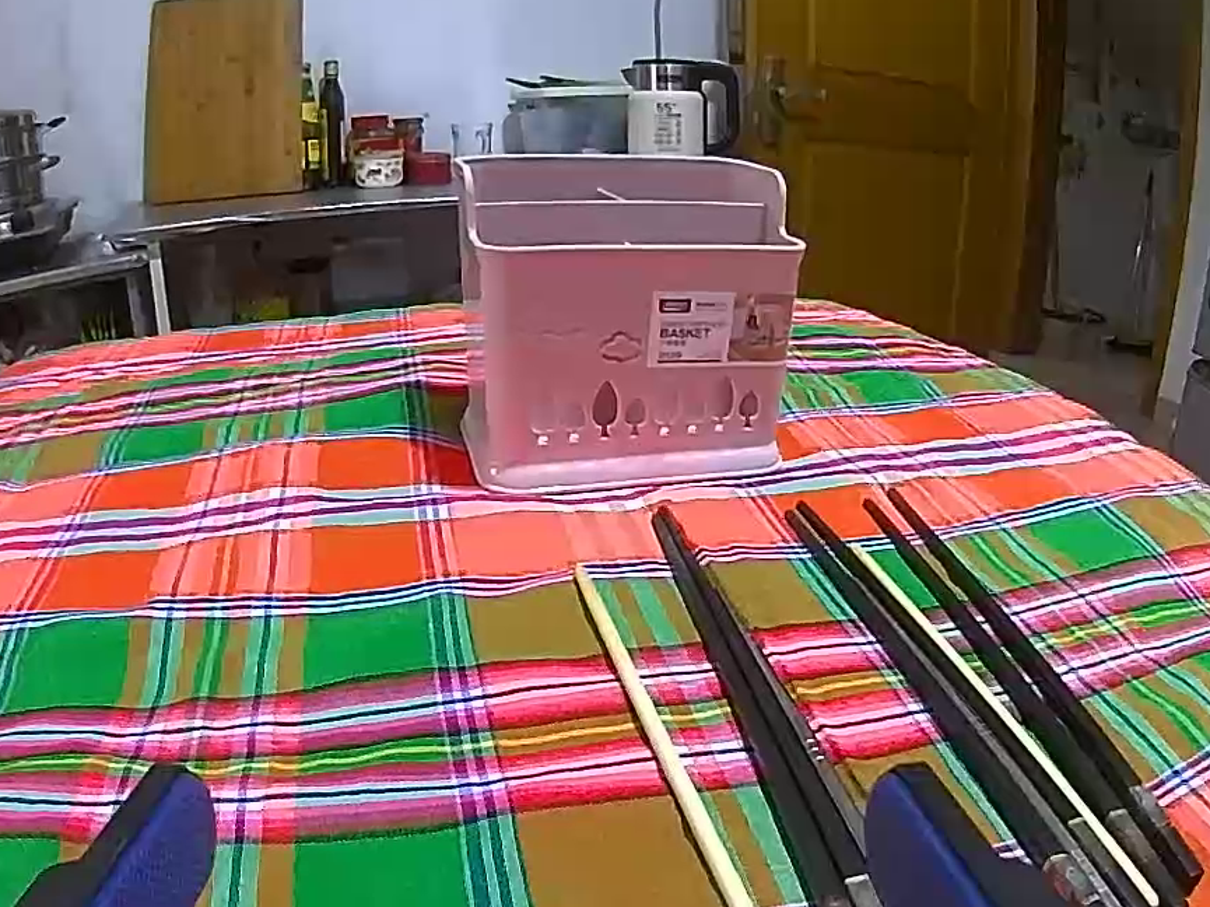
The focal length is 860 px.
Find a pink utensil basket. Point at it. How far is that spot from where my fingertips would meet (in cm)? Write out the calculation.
Where the fingertips would meet: pixel (541, 755), depth ≈ 13.1 cm
Pink utensil basket: pixel (624, 331), depth ≈ 35.7 cm
Forward = object depth − fingertip depth = 35.7 − 13.1 = 22.6 cm
Right of the fingertips ≈ 3.5 cm
Down from the fingertips ≈ -11.9 cm
Straight-line distance = √(forward² + right² + down²) = √(22.6² + 3.5² + (-11.9)²) = 25.8 cm
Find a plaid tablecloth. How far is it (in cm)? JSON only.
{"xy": [272, 672], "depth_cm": 26.5}
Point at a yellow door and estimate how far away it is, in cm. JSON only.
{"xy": [874, 16], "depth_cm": 151.3}
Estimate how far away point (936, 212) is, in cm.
179.9
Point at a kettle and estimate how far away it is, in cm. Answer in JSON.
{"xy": [677, 107], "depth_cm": 138.2}
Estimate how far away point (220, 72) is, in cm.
144.3
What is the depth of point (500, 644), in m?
0.279
